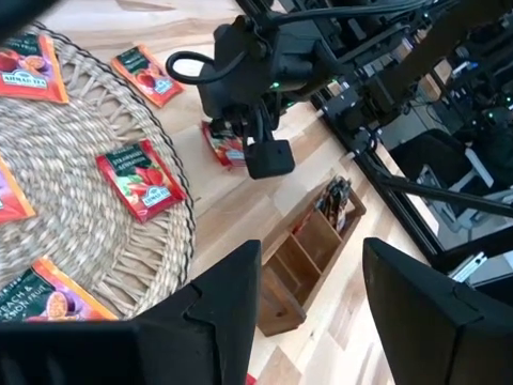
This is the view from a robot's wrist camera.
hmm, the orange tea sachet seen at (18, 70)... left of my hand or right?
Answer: Left, no doubt.
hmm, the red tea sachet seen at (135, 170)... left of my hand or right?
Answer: Left, no doubt.
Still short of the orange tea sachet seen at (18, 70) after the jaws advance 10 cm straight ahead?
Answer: Yes.
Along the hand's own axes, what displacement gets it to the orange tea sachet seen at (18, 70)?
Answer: Move 9.7 in to the left, 2.2 in up and 9.0 in forward.
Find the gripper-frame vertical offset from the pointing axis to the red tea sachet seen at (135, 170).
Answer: The up/down offset of the red tea sachet seen at (135, 170) from the tool axis, in the end effector's frame, is 1.5 in down.
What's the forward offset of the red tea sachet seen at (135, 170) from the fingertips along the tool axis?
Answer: About 9.2 in, forward only.
